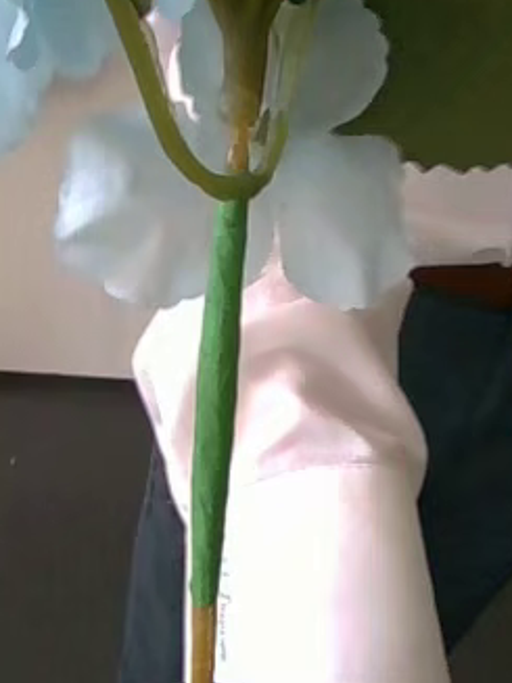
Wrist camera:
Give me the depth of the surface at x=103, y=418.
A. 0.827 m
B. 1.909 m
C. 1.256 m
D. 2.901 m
B
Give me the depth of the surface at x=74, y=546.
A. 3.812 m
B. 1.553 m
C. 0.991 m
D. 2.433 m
B
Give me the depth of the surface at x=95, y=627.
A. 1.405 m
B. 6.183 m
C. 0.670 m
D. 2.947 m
A
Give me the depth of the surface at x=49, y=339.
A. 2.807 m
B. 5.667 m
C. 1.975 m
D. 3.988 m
C
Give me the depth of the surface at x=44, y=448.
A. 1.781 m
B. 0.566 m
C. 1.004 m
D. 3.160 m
A
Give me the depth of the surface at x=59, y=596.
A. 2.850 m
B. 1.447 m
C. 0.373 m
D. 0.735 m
B
